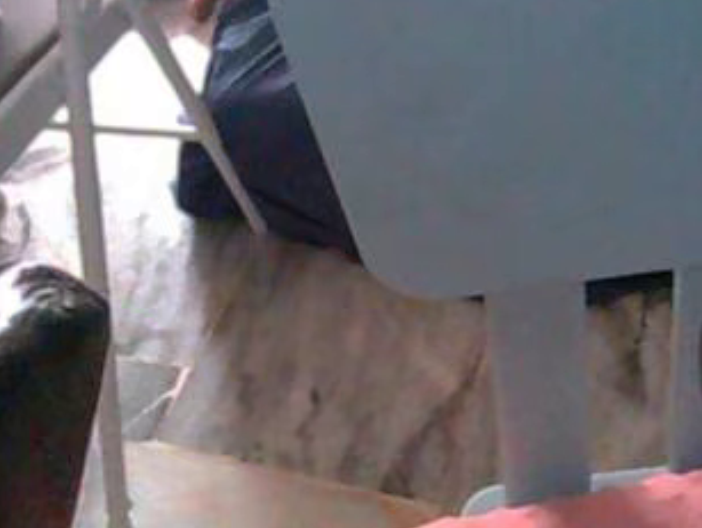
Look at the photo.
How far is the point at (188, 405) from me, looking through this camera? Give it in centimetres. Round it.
98cm
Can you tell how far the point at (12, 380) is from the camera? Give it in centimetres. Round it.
8cm
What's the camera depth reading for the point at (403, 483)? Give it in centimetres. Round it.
89cm
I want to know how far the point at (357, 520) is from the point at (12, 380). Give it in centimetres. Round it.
83cm
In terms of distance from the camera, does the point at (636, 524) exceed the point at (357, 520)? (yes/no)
no
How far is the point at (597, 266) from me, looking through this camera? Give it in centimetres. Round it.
41cm
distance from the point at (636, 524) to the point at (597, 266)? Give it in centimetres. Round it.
12cm
